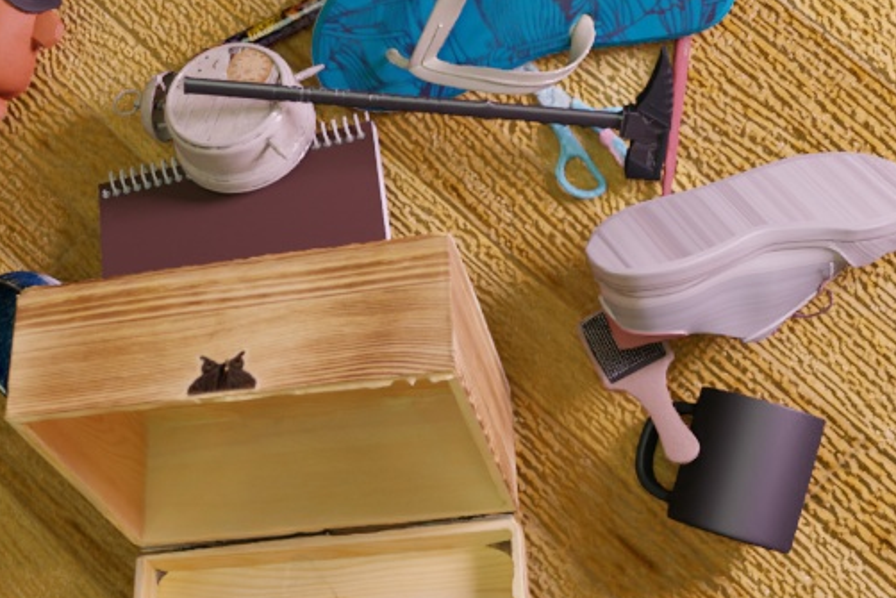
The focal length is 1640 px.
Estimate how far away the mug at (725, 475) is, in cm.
104.8
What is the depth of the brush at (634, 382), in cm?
105.9
